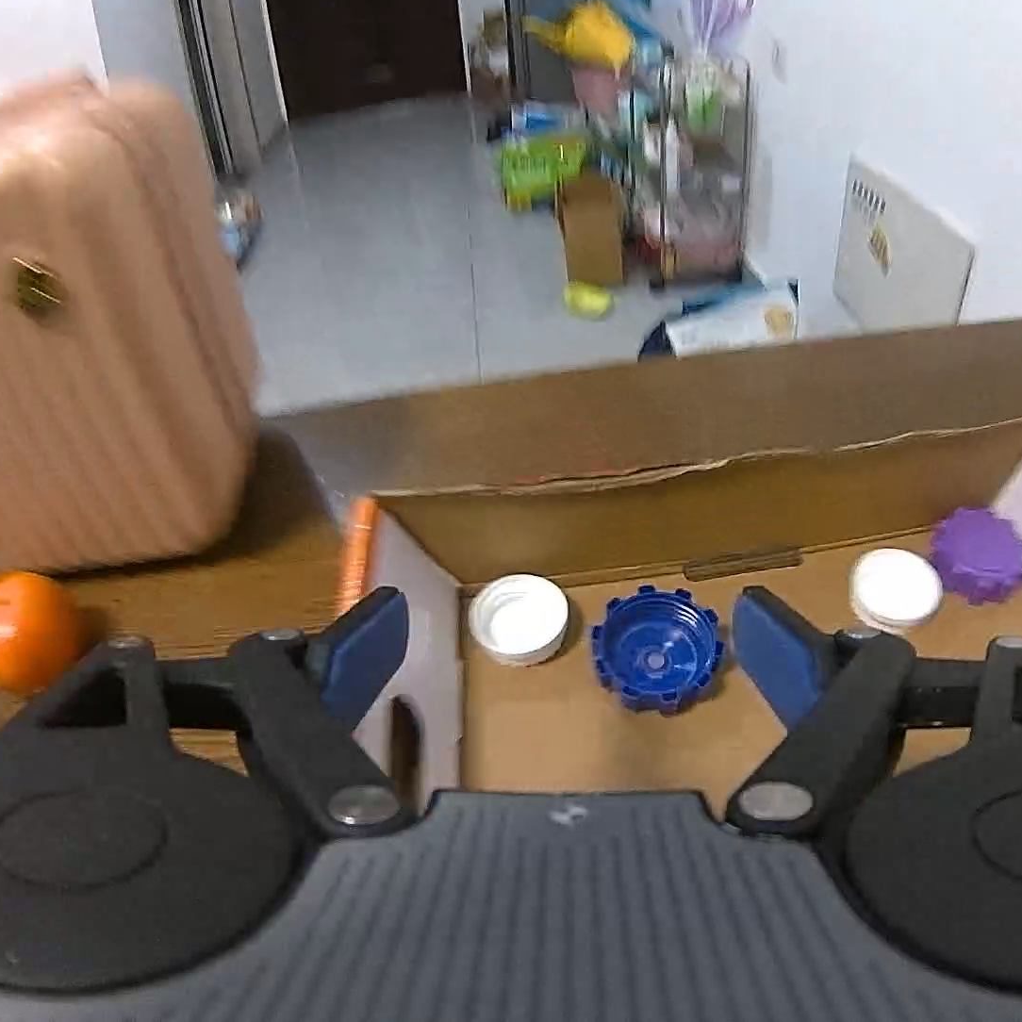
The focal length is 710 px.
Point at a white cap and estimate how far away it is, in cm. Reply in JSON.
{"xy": [520, 618], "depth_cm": 29.4}
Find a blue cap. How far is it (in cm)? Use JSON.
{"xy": [654, 657], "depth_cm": 27.4}
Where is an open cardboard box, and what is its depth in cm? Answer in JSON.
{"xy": [709, 514], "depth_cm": 31.0}
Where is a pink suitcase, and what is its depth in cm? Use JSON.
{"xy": [11, 335], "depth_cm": 23.4}
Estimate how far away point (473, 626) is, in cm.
29.1
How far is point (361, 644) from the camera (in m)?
0.111
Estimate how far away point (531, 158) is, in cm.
248.2
